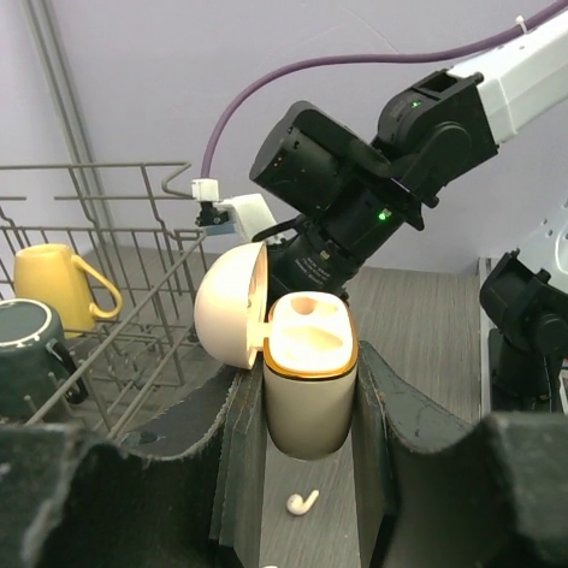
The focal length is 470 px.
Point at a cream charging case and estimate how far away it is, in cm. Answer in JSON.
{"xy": [307, 339], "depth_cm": 11.5}
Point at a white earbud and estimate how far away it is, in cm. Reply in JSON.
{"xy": [296, 506], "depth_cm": 40.1}
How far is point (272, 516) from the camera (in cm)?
40.3
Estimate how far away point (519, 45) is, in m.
0.324
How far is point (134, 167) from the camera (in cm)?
86.9
